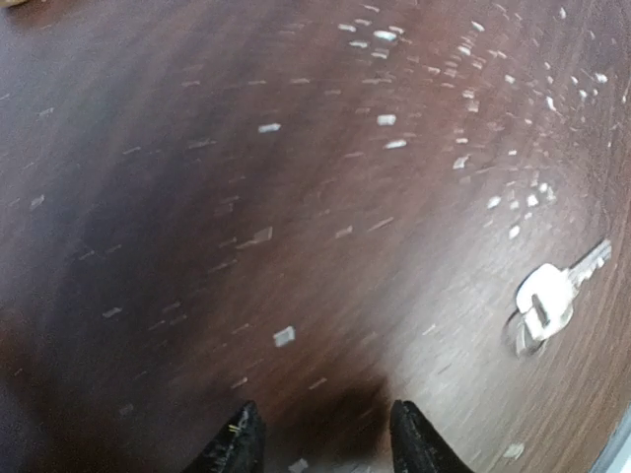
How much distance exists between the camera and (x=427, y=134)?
4.35 inches

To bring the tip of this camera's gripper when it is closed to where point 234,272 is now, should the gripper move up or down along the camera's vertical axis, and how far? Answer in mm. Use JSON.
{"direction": "up", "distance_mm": 43}

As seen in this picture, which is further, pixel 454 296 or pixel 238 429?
pixel 454 296

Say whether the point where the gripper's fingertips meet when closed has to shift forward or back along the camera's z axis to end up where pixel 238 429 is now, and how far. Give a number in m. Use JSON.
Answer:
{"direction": "back", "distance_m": 0.020}

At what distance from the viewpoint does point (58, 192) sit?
11.4 centimetres

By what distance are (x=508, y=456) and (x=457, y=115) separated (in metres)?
0.135

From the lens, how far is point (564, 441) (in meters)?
0.099

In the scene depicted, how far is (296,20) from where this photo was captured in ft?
0.382

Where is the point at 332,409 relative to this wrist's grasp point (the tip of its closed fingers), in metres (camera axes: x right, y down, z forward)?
(0.002, 0.003, 0.011)

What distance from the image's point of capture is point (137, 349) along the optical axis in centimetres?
10.8

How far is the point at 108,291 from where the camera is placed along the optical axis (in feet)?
0.361

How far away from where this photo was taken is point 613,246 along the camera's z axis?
0.343 ft

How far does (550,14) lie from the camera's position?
0.114m

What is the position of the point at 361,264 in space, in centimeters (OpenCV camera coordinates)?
(1.2, 0.6, 10.8)

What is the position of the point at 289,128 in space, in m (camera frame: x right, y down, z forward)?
(-0.013, -0.042, 0.112)

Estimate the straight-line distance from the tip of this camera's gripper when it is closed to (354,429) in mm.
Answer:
18

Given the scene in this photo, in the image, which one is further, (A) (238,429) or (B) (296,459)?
(B) (296,459)

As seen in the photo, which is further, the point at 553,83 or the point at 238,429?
the point at 553,83

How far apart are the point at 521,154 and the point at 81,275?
18.2cm

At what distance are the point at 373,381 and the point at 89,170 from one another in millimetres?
140

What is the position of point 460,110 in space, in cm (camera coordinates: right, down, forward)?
(5.1, -5.1, 11.1)

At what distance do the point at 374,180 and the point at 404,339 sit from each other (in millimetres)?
54

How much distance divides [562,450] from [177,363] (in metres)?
0.162

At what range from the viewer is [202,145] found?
113mm

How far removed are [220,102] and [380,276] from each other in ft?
0.285
